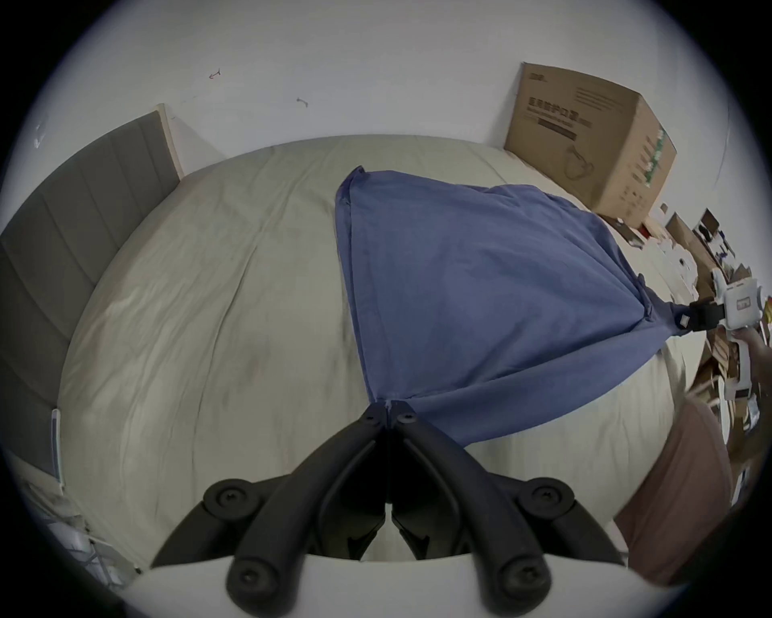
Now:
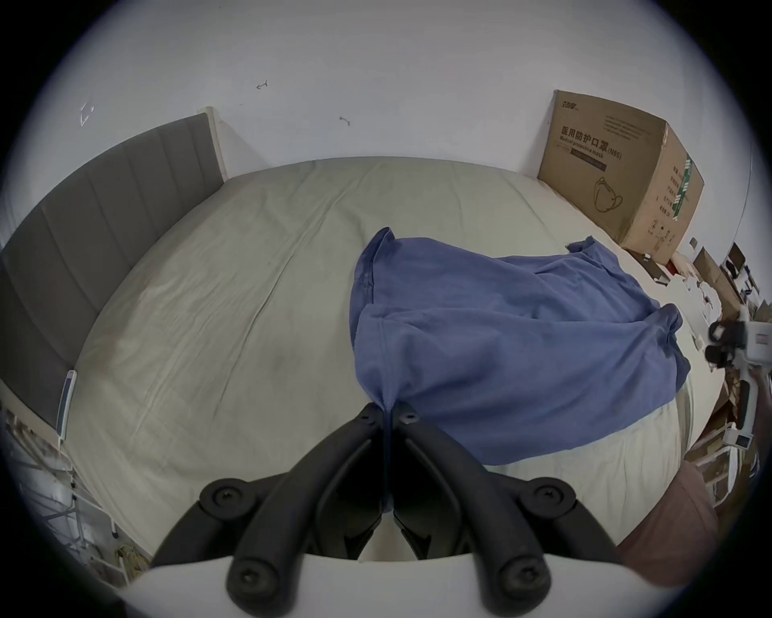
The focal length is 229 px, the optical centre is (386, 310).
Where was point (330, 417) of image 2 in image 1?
[318, 416]
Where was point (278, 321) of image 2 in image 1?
[248, 318]
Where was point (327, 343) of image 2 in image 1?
[303, 336]
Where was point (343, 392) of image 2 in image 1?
[328, 388]
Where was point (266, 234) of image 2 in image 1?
[227, 227]
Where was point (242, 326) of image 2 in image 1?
[211, 329]
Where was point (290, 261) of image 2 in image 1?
[254, 252]
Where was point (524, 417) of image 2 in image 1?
[524, 390]
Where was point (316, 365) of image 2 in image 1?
[294, 362]
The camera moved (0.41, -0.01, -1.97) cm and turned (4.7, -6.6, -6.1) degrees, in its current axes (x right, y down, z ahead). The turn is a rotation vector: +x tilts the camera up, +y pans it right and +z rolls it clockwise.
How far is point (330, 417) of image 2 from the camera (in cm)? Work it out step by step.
Match in image 1: (318, 416)
Lens distortion: too large to triangulate
Estimated depth: about 18.2 cm
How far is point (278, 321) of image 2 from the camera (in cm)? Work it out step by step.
Match in image 1: (248, 318)
Lens distortion: too large to triangulate
Estimated depth: about 25.0 cm
